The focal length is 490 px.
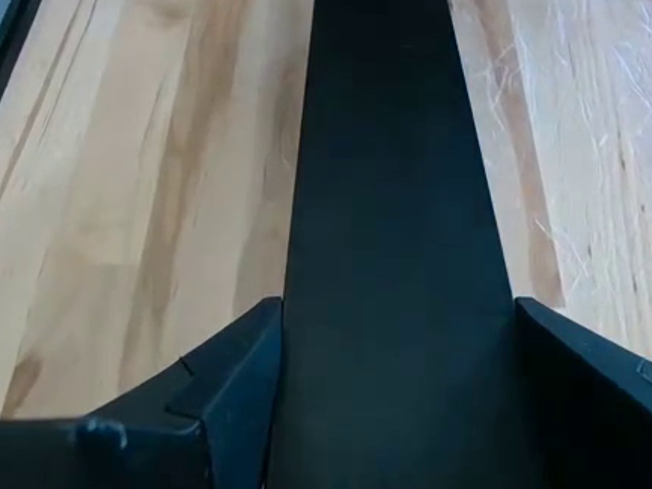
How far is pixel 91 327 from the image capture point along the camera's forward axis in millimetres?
210

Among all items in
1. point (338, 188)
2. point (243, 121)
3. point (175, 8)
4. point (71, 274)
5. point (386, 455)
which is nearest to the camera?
point (386, 455)

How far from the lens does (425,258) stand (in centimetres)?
10.4

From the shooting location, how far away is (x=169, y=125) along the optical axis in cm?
25.1

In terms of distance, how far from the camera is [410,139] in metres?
0.126

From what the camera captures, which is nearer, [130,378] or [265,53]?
[130,378]

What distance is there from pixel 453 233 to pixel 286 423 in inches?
2.10

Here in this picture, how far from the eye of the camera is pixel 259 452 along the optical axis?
8.5 centimetres

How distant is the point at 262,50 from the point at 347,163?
0.172 m

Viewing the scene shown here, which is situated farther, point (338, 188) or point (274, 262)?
point (274, 262)

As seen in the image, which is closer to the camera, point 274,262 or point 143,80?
point 274,262

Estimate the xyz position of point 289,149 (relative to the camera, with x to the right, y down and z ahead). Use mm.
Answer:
(-17, -46, 236)

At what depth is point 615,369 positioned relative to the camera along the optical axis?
0.069 metres

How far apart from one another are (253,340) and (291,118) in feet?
0.588

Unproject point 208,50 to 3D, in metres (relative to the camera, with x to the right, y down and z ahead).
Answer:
(-0.064, -0.107, 0.271)

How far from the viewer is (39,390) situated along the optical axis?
20.1cm

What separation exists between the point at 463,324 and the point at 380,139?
0.180 feet

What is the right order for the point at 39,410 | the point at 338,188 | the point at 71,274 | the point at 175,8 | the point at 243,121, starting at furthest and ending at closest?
the point at 175,8 > the point at 243,121 > the point at 71,274 > the point at 39,410 > the point at 338,188

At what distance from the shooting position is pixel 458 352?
9.2 cm

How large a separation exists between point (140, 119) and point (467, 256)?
0.680 feet

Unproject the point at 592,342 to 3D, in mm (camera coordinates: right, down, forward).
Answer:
(45, 16, 79)

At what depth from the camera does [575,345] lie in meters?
0.078

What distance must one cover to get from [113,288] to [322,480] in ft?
0.538
